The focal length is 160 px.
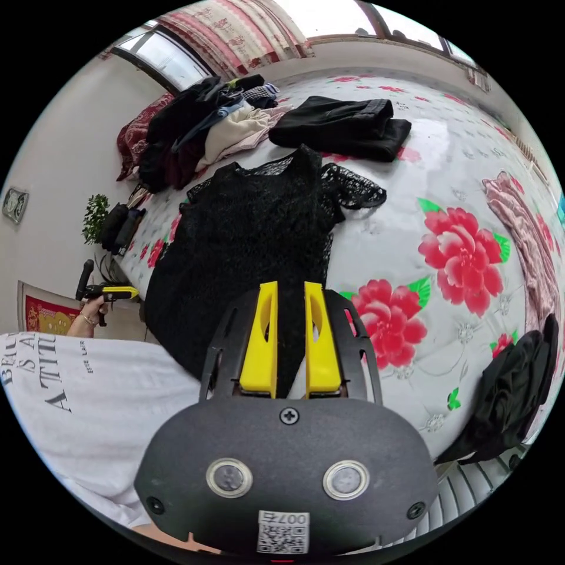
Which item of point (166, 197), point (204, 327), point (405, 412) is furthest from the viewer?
point (166, 197)

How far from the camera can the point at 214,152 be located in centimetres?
51.8

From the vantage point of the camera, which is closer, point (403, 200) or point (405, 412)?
point (405, 412)

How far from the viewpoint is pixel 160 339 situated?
1.256 feet

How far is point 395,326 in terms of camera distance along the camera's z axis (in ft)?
0.70

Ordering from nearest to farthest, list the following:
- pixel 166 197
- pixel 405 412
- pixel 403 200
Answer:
1. pixel 405 412
2. pixel 403 200
3. pixel 166 197

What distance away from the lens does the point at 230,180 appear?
1.386 ft

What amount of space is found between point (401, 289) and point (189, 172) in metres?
0.93

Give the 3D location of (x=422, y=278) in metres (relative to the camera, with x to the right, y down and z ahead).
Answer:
(0.230, -0.015, 0.210)

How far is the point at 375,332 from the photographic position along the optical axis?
0.730ft

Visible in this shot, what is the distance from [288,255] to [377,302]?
17.5 centimetres

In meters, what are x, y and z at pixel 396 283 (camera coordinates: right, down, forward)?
(0.185, -0.006, 0.226)

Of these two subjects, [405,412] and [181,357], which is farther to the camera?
[181,357]

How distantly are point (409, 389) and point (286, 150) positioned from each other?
65.6 cm

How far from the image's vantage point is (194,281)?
0.38 meters

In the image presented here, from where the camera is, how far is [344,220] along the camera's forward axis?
28.6cm

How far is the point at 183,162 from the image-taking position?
556 mm

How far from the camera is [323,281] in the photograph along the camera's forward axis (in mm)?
270

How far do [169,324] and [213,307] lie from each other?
0.549 feet

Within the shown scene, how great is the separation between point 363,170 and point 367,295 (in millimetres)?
290

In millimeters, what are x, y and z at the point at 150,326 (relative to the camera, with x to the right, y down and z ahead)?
(-423, 124, 418)

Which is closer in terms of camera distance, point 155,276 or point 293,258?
point 293,258

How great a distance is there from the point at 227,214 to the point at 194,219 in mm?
140
